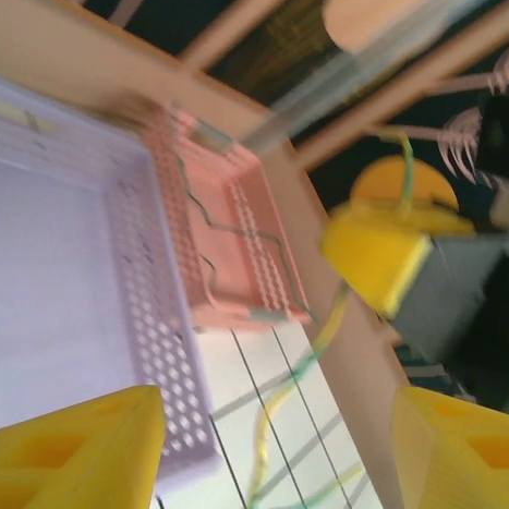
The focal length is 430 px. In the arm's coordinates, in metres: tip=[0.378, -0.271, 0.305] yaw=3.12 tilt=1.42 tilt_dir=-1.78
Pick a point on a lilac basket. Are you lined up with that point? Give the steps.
Lilac basket: pixel (57, 307)
Going straight down, the gripper lands: left of the picture
Error right in the picture ≈ 0.033 m
Error up in the picture ≈ 0.211 m
Picture right, in the arm's axes = (cos(yaw), sin(yaw)) = (cos(3.12), sin(3.12)) = (-1.000, 0.022)
Picture up, in the arm's axes = (-sin(yaw), cos(yaw)) = (-0.022, -1.000)
Move = error right × picture right + error up × picture up = 0.033 × (-1.000, 0.022) + 0.211 × (-0.022, -1.000) = (-0.038, -0.210) m
Target = tip + move = (0.378, -0.271) + (-0.038, -0.210) = (0.340, -0.481) m
Distance to move = √((-0.038)² + (-0.210)²) = 0.213 m
Lined up (within 0.02 m)? 0.213 ≥ 0.02, so no
